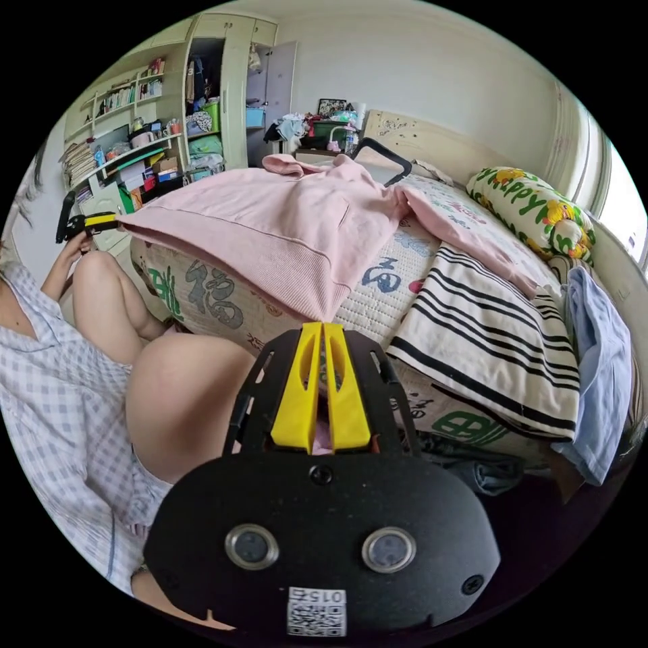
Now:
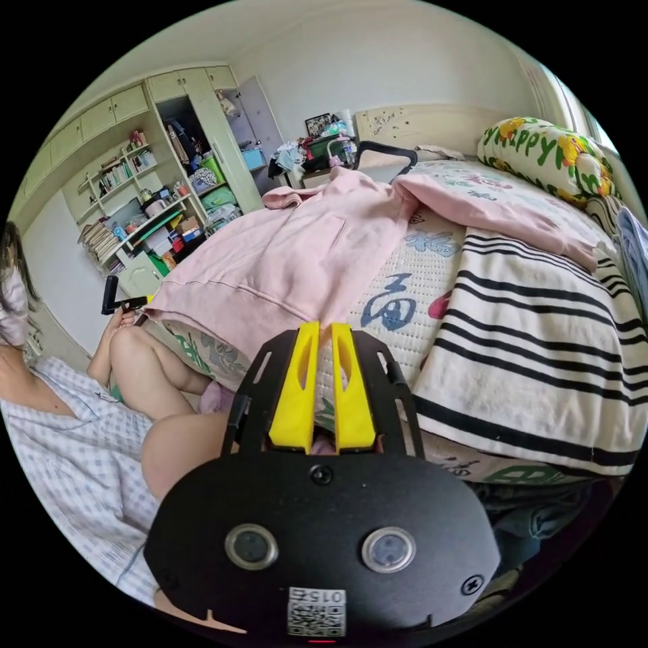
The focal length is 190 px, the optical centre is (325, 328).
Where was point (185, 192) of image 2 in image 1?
[177, 131]
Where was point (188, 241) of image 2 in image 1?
[162, 181]
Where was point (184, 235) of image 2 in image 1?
[160, 174]
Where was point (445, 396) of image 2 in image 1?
[417, 341]
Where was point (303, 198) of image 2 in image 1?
[305, 171]
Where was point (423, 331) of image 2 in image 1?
[404, 298]
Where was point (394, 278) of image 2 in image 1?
[385, 259]
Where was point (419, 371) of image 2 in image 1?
[400, 323]
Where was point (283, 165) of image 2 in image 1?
[282, 133]
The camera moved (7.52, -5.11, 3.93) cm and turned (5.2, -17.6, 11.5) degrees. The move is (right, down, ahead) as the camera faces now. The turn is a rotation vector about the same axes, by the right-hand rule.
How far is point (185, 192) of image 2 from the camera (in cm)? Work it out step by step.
In image 1: (177, 131)
Lens distortion: too large to triangulate
Depth ≈ 140.5 cm
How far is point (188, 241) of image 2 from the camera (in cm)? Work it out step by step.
In image 1: (162, 181)
Lens distortion: too large to triangulate
Depth ≈ 169.9 cm
